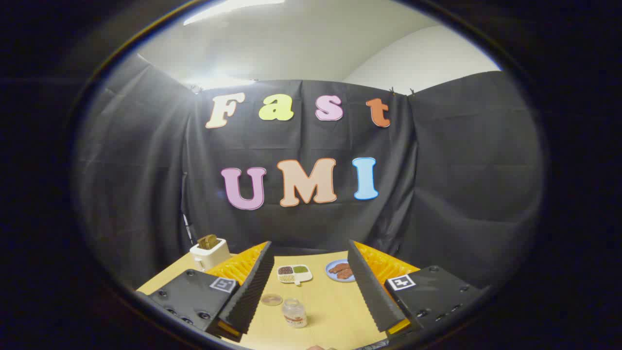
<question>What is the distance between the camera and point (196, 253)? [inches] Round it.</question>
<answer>19 inches, roughly.</answer>
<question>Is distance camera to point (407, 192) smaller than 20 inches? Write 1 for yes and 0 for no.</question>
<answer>0</answer>
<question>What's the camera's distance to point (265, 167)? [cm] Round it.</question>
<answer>I'd say 96 centimetres.</answer>
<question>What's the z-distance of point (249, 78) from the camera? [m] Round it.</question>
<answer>Estimated at 1.72 metres.</answer>
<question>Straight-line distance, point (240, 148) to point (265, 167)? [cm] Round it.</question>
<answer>My estimate is 23 centimetres.</answer>
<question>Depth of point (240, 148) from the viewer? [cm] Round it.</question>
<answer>Its depth is about 95 centimetres.</answer>
